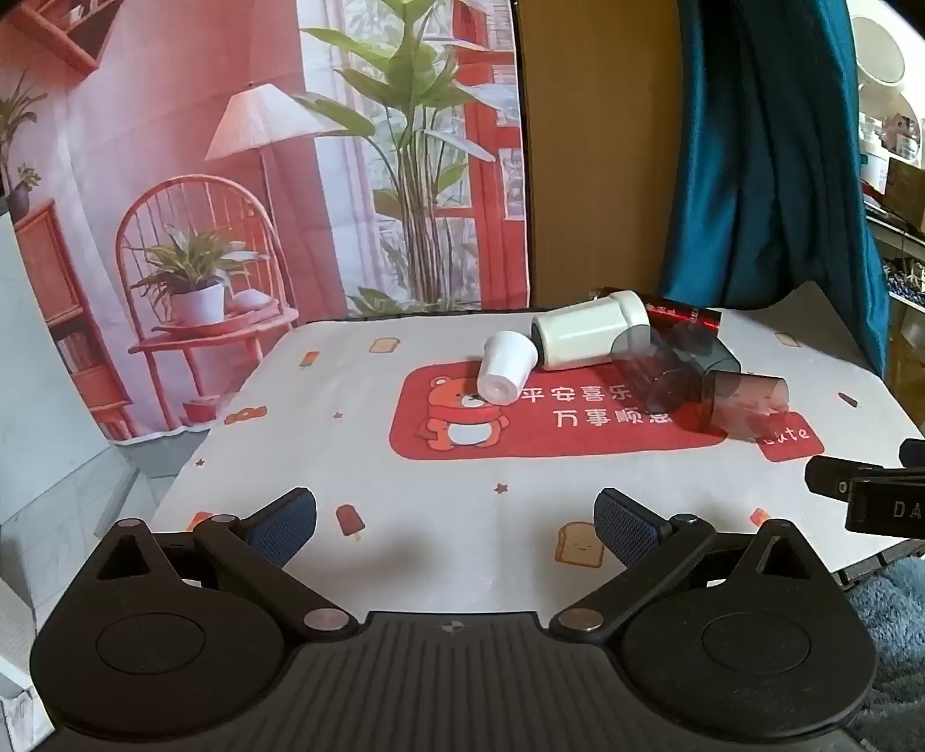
> To move the view from the dark red cylinder near (684, 315) over to the small white cup near (506, 367), should the frame pan right or left?
left
> Sweeping your eyes across from the right edge, would the dark red cylinder near (684, 315) be seen after or before the midpoint?
before
